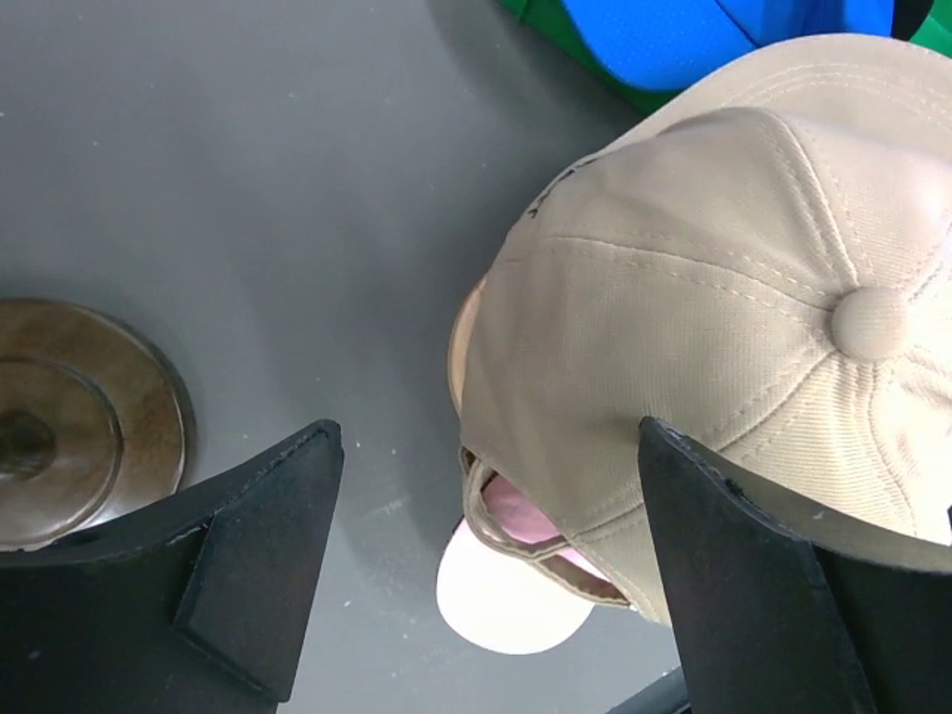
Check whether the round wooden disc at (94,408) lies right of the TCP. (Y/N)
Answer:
N
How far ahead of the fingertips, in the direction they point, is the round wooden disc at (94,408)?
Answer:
88 millimetres
